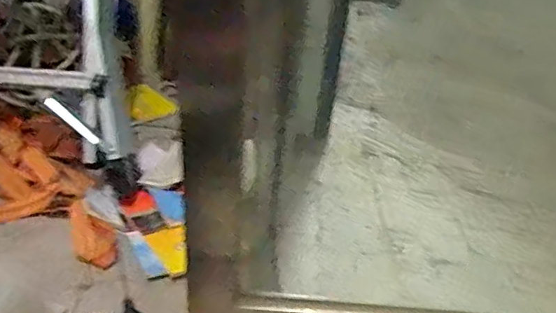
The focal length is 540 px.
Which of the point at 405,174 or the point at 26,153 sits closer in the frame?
the point at 26,153

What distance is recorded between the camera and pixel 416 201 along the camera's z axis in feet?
4.994

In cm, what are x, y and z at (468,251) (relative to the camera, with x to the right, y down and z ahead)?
(52.5, 26.2, 147.4)

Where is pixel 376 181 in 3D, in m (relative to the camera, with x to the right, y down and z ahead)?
(0.270, 0.072, 1.482)

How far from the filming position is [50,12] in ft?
4.665

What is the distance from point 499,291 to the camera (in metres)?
1.262

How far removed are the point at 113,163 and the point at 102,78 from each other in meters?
0.175

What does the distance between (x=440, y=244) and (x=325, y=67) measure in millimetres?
554

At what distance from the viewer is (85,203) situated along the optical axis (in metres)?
1.164

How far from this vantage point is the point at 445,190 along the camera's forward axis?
1.635 m

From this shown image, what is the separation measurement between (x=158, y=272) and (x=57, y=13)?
78.4 centimetres

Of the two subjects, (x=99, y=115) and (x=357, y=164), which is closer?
(x=99, y=115)

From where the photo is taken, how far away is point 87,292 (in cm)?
100.8

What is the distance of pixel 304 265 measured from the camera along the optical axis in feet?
3.520

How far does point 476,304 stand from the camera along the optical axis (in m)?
1.154

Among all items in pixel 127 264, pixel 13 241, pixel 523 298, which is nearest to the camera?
pixel 127 264

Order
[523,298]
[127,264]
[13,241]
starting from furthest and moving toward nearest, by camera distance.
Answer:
[523,298], [13,241], [127,264]

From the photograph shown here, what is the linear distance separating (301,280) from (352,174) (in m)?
0.476

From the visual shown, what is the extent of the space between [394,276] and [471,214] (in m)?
0.551

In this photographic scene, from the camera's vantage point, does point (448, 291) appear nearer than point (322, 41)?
Yes

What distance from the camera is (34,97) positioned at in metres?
1.202

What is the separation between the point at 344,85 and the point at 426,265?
92.9 cm

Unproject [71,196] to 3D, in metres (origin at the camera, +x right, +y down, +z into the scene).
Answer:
(-0.432, 0.086, 1.138)
